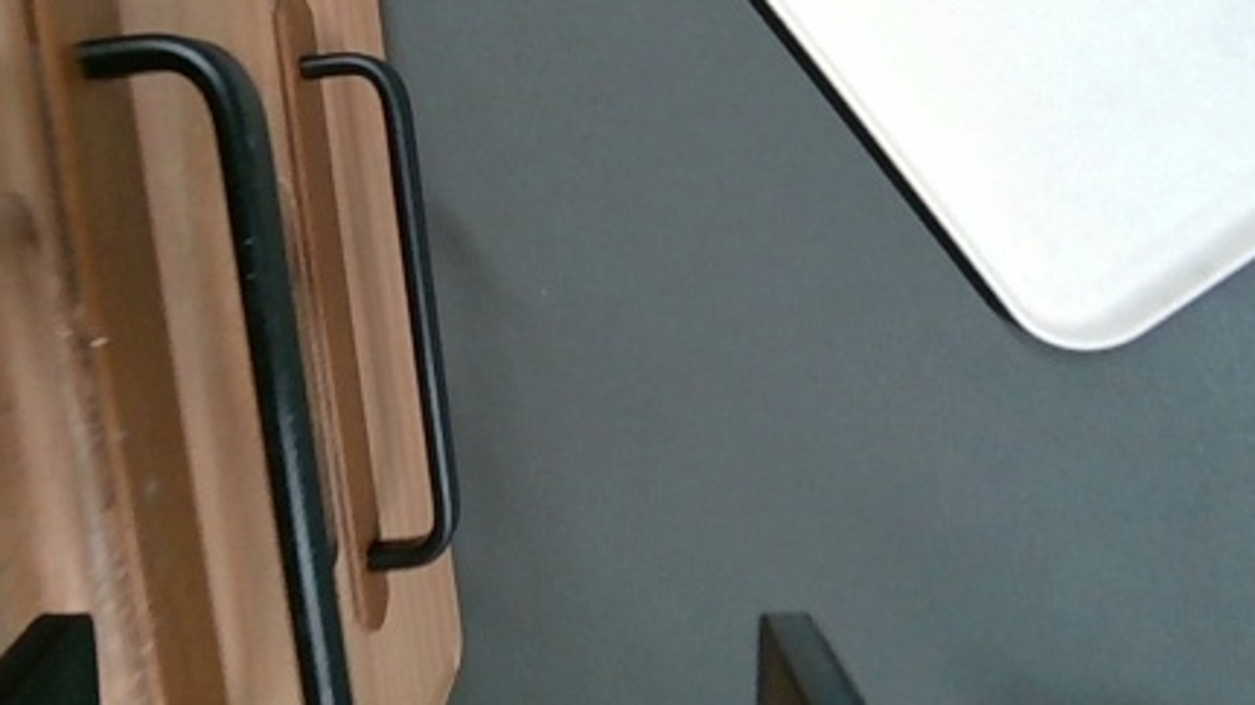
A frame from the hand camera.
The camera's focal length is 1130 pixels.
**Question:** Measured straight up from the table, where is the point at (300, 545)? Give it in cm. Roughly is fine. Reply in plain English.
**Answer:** It's 28 cm up.

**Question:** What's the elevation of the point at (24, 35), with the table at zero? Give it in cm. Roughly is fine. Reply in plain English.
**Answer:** It's 29 cm up.

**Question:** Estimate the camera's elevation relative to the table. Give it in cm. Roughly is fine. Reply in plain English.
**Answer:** The camera is at 48 cm.

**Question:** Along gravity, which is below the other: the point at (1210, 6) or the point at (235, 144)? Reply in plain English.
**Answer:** It's the point at (1210, 6).

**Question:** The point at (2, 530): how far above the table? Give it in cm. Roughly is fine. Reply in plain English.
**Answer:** It's 32 cm up.

